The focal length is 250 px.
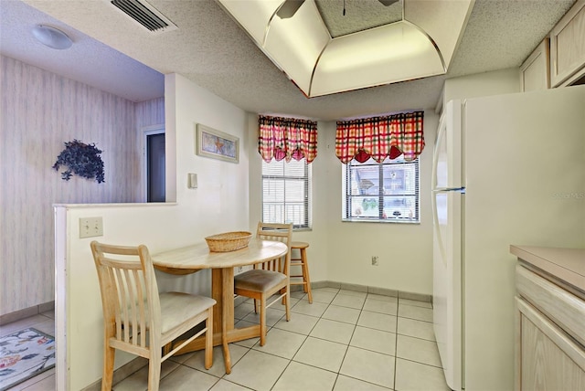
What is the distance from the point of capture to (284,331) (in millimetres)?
2316

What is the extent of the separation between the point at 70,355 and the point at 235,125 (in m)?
2.41

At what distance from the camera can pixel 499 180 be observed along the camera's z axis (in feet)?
4.40

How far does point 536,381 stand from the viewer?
1.07m

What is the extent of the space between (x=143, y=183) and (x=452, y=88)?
12.2 ft

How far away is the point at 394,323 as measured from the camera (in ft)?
8.05

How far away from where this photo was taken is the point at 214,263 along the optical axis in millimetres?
1667

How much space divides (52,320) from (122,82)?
254 cm

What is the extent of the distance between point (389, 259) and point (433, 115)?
5.99 ft

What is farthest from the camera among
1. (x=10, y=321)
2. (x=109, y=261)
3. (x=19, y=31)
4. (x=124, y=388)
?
(x=10, y=321)

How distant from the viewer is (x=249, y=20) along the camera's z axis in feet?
4.40

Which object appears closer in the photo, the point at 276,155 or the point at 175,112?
the point at 175,112

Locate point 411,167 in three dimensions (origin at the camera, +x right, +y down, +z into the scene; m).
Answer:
(1.51, -0.35, 3.18)

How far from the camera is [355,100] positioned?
2676 mm

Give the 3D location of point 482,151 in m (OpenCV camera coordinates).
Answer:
(1.03, -0.24, 1.37)

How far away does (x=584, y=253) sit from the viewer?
1149 millimetres

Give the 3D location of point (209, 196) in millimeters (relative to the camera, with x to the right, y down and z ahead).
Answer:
(-856, 14, 2600)

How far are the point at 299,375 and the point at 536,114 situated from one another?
6.89 feet

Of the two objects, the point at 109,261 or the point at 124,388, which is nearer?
the point at 109,261

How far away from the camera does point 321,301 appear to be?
298 centimetres

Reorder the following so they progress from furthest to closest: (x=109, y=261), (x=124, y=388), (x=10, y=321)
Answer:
1. (x=10, y=321)
2. (x=124, y=388)
3. (x=109, y=261)

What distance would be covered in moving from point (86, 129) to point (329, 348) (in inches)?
137

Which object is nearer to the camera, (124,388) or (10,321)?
(124,388)
